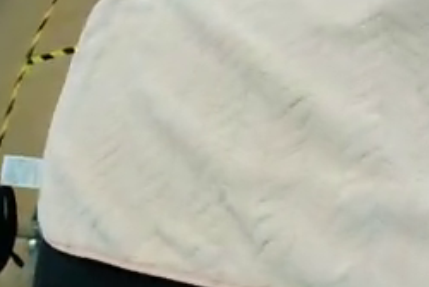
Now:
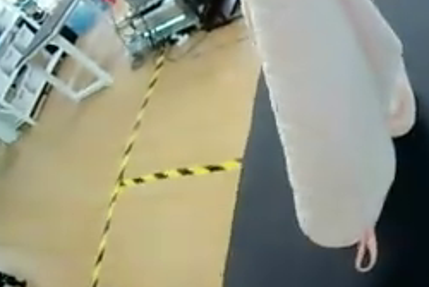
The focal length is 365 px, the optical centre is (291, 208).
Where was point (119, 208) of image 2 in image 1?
[23, 88]
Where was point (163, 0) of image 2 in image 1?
out of view
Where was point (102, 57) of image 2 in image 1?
out of view
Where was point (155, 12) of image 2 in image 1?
out of view
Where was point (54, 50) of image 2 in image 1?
out of view
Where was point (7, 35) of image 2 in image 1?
out of view
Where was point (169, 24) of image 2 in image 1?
out of view
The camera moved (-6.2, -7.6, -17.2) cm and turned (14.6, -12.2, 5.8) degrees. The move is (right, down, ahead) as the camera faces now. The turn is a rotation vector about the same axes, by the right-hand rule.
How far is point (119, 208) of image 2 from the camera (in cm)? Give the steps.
In image 1: (23, 88)
Lens distortion: too large to triangulate
Depth by eye ≈ 190.0 cm
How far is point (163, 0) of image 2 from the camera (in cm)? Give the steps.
In image 1: out of view, so can't triangulate
Depth by eye ≈ 206.2 cm
